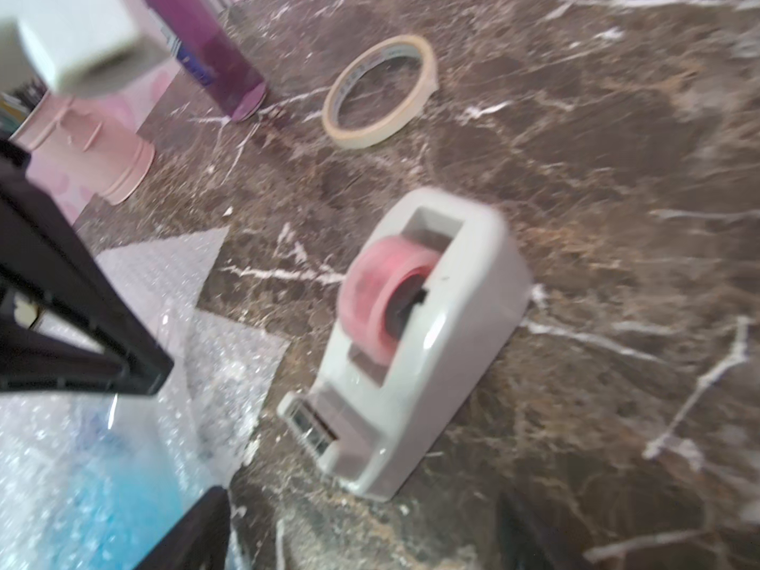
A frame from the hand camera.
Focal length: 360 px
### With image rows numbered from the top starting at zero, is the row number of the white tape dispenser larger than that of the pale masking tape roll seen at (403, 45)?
yes

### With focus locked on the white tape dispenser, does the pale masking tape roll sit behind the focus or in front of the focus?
behind the focus

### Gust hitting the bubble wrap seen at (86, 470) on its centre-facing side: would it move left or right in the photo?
left

